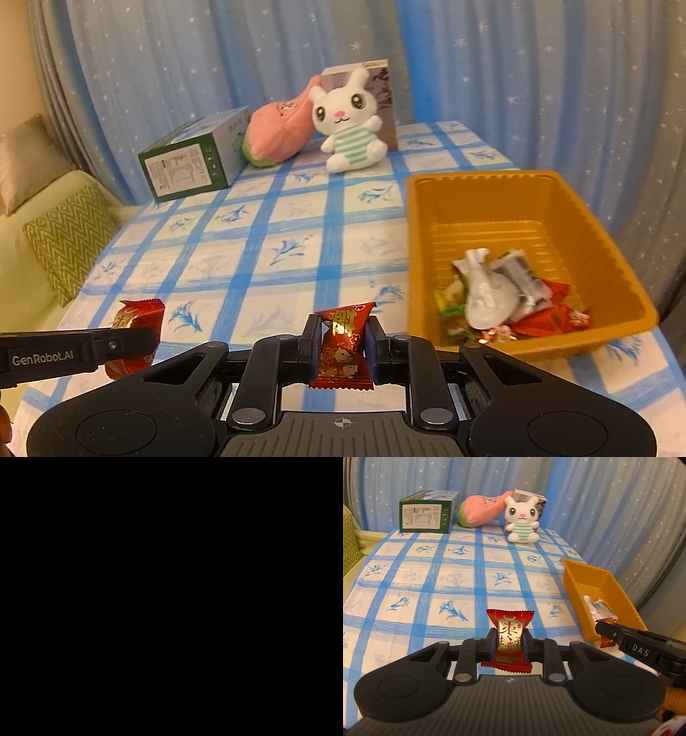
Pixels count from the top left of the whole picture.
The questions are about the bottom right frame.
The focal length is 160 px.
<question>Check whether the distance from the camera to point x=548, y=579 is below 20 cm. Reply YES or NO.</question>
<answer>NO</answer>
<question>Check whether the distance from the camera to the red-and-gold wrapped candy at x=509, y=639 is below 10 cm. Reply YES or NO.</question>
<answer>NO</answer>
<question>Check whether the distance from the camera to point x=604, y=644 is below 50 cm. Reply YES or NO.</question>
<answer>YES</answer>
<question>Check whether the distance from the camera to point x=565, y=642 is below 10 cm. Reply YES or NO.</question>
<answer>NO</answer>
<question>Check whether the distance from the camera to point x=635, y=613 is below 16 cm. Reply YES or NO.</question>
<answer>NO</answer>
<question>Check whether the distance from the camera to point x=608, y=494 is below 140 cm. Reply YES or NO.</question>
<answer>YES</answer>
